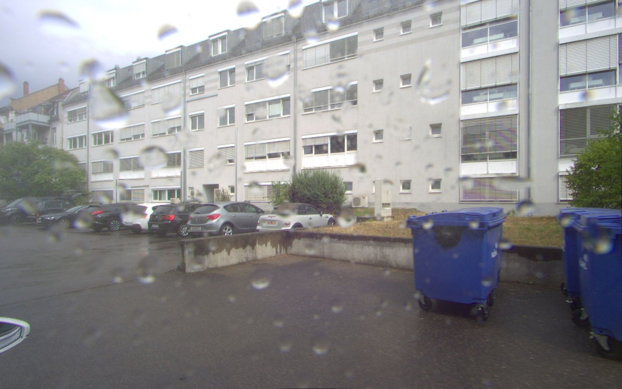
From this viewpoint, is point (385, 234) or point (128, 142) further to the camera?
point (128, 142)

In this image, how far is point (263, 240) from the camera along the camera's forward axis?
26.3 feet

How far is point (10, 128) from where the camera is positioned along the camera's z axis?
142ft

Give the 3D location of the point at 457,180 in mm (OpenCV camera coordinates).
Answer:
(8116, -1050, 17686)

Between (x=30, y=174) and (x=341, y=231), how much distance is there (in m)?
36.3

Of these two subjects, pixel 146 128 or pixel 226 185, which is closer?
pixel 226 185

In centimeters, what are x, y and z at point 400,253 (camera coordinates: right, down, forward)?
(193, 111, 692)

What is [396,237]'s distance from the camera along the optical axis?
7.27 meters

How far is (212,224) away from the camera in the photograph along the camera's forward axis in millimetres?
11769

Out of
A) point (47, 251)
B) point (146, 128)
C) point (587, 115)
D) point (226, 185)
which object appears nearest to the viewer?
point (47, 251)

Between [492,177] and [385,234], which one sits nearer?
[385,234]

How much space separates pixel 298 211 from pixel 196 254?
5265 mm

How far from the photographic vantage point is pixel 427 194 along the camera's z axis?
725 inches

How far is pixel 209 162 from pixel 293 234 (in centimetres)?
2041

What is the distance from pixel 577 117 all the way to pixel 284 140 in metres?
16.8

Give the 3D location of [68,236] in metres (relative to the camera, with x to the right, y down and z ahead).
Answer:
(-10.21, 1.47, 13.39)

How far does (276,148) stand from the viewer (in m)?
23.7

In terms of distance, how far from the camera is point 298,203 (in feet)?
55.8

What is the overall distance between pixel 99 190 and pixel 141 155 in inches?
322

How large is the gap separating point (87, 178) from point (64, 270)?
118ft

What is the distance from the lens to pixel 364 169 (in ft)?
66.5

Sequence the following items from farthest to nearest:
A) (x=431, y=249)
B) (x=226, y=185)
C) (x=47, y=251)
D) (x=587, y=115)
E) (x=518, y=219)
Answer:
(x=226, y=185) → (x=587, y=115) → (x=518, y=219) → (x=47, y=251) → (x=431, y=249)

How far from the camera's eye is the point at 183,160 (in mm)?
28437
